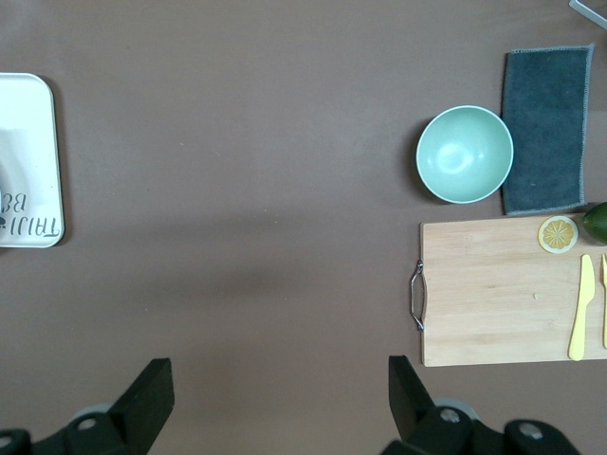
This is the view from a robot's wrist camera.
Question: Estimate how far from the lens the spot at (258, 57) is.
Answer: Its depth is about 54.2 cm.

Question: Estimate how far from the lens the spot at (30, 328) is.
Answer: Its depth is about 61.5 cm.

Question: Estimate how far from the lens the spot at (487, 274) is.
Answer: Its depth is about 56.7 cm.

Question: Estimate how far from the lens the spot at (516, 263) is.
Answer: Its depth is about 56.4 cm.

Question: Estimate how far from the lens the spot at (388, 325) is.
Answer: Its depth is about 59.5 cm.

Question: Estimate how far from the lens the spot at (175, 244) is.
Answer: Its depth is about 58.6 cm.

